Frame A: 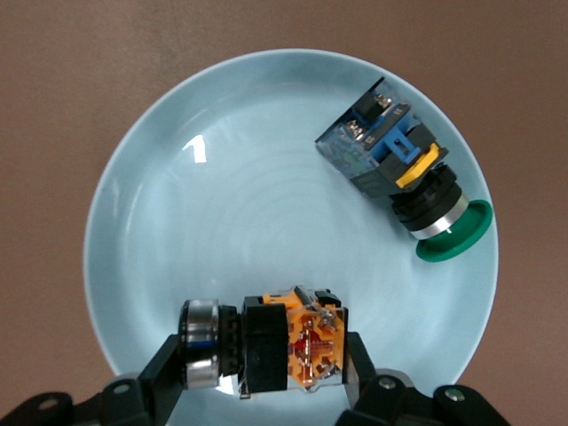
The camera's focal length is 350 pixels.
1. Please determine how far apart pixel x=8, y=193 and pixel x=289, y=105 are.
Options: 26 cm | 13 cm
13 cm
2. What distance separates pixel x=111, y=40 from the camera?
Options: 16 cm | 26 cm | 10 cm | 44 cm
16 cm
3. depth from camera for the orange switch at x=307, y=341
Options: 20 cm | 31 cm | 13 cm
13 cm
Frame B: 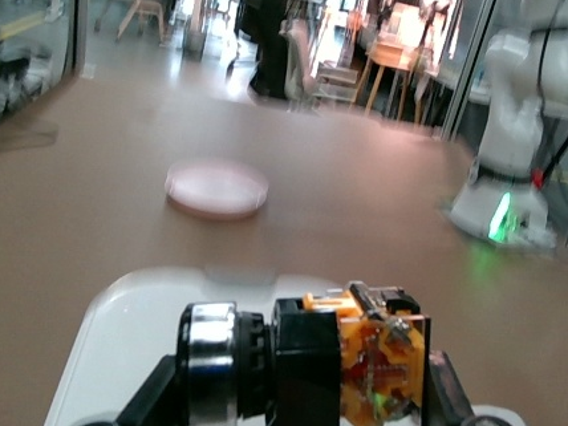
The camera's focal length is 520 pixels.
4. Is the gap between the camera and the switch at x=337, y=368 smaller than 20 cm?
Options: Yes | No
Yes
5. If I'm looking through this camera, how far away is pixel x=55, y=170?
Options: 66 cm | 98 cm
98 cm
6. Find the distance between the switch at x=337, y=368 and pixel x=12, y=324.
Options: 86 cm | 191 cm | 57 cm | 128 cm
57 cm
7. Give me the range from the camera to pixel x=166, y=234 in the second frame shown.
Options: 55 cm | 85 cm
85 cm
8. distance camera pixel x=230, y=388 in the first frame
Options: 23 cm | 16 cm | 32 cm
16 cm
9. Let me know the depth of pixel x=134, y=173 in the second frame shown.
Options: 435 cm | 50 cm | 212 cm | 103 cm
103 cm
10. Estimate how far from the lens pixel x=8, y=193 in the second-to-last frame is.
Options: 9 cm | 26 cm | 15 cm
15 cm
